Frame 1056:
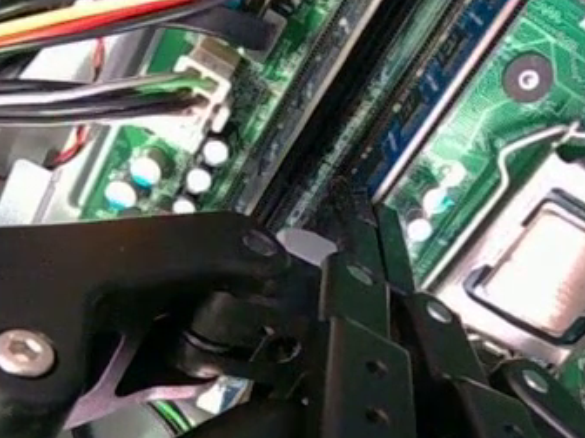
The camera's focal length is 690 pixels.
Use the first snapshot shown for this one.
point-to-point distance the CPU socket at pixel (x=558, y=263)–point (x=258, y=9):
10.2 cm
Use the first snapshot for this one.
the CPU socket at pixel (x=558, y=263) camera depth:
18.2 cm
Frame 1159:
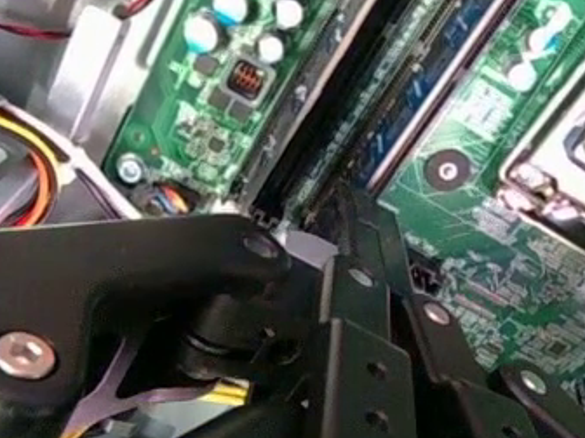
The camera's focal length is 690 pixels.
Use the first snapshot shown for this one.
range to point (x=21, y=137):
19.5 cm
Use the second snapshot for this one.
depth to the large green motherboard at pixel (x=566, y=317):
20.5 cm
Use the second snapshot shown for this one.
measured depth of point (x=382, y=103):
17.7 cm
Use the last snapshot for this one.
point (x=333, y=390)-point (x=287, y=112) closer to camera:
point (x=333, y=390)
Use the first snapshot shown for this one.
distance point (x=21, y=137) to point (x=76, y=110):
7.6 cm
